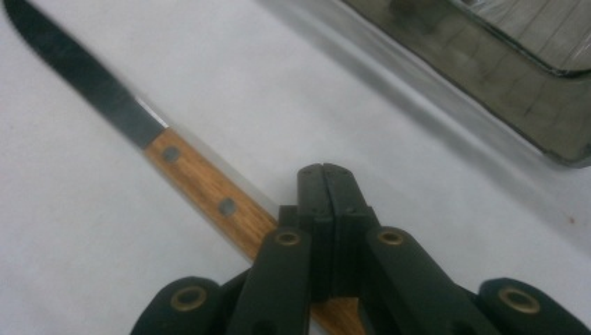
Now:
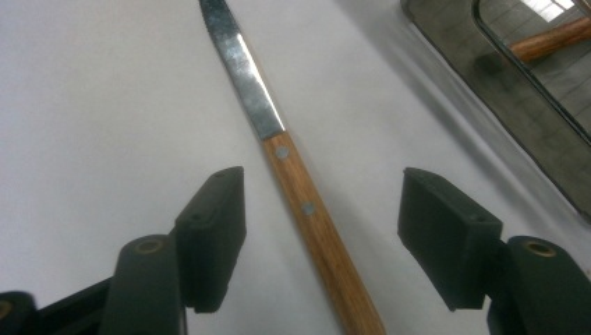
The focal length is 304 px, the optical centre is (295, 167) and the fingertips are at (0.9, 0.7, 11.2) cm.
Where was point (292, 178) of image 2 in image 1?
[194, 179]
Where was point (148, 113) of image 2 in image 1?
out of view
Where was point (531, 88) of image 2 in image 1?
[461, 20]
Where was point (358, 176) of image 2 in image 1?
[279, 165]
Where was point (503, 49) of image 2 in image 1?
out of view
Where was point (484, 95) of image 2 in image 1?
[407, 41]
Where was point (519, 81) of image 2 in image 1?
[444, 17]
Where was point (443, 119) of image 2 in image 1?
[368, 78]
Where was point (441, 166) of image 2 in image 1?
[376, 133]
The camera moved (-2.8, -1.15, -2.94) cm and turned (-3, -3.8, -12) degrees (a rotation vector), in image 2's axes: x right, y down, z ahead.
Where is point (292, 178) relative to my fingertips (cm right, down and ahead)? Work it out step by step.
Same point in image 1: (194, 179)
Lens distortion: small
With the camera's turn undone = (194, 179) rotated by (3, 3.8, 12) degrees = (217, 144)
Parallax in x = 217 − 292 = -75 px
Pixels from centre = 217 − 295 = -78 px
Depth = (focal length × move right − pixels from centre × move ahead) / parallax = (304 × (-2.8) − (-78) × (-2.94)) / (-75) = (-851.2 − 229.32) / (-75) = -1080.52 / (-75) = 14.4 cm
Right of the camera = (x − centre x) × depth / focal length = (292 − 295) × 14.4 / 304 = -0.1 cm
Down from the camera = (y − centre y) × depth / focal length = (178 − 167) × 14.4 / 304 = 0.5 cm
From the fingertips = (right, down, depth) − fingertips = (-0.1, 0.5, 14.4) − (0.9, 0.7, 11.2) = (-1.0, -0.2, 3.2) cm
Would closing now pinch that exact spot? no
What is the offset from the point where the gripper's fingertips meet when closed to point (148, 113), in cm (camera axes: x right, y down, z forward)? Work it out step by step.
Same point in image 1: out of view, so can't triangulate
Depth by eye ≈ 15.0 cm
Right of the camera = (x − centre x) × depth / focal length = (148 − 295) × 15.0 / 304 = -7.3 cm
Down from the camera = (y − centre y) × depth / focal length = (113 − 167) × 15.0 / 304 = -2.7 cm
From the fingertips = (right, down, depth) − fingertips = (-7.3, -2.7, 15.0) − (0.9, 0.7, 11.2) = (-8.2, -3.4, 3.8) cm
Would closing now pinch that exact spot? no
